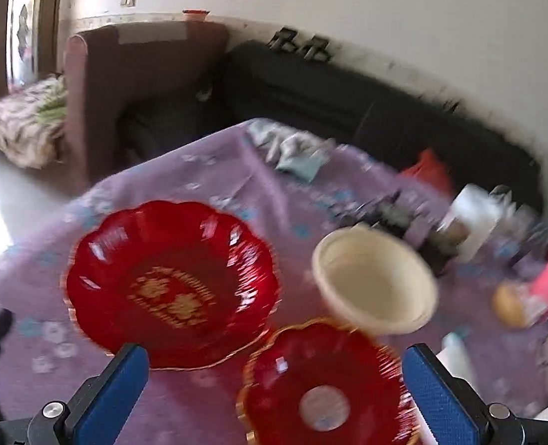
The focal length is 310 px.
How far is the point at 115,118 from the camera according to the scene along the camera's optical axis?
1.227m

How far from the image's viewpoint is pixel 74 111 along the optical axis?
1076mm

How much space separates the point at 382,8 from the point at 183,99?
1.153 meters

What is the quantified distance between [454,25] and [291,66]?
2.985 ft

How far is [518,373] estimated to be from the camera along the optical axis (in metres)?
0.289

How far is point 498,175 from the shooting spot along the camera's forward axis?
1192mm

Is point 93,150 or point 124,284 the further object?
point 93,150

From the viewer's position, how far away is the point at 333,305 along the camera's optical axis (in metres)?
0.280

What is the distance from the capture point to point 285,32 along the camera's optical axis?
1.462m

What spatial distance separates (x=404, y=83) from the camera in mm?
1419

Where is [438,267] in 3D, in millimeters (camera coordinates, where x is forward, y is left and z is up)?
(399, -240, -60)

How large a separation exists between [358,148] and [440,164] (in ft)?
1.337

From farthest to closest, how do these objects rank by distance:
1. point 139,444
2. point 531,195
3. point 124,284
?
point 531,195, point 124,284, point 139,444

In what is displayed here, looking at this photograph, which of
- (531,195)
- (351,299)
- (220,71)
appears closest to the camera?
(351,299)

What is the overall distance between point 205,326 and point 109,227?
0.467ft

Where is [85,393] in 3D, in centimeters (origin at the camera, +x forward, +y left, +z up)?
(6.7, 5.6, -4.9)

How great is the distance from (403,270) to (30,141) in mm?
1876

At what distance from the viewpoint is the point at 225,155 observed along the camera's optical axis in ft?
1.787

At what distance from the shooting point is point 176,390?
0.218 meters

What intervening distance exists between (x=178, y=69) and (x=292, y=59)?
1.924ft

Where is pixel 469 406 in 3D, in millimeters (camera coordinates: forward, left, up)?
(60, -55, -49)

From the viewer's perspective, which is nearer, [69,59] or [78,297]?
[78,297]

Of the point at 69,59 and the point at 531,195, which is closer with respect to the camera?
the point at 69,59
